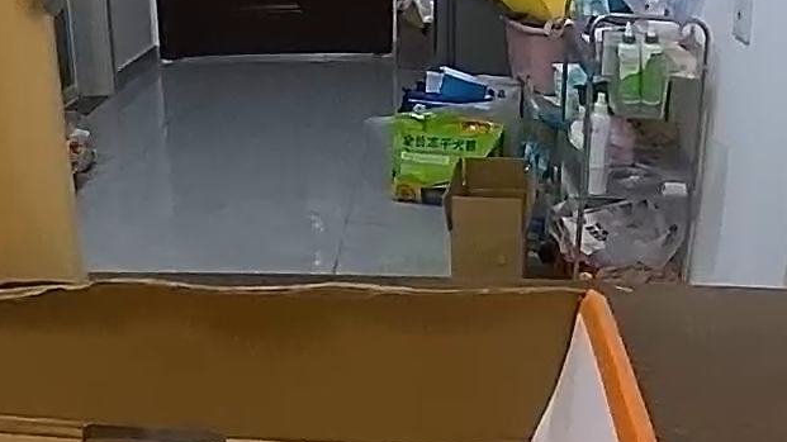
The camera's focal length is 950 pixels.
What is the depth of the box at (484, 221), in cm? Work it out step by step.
Actual size ≈ 17.8 cm
Edge pixels: (447, 221), (529, 221)
Size in pixels = 529 - 447 = 82 px
Distance from the camera = focal length * actual size / size in pixels = 950 * 17.8 / 82 = 206.2 cm
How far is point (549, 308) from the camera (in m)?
0.32
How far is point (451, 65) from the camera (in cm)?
293.2
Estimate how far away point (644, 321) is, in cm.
44.8
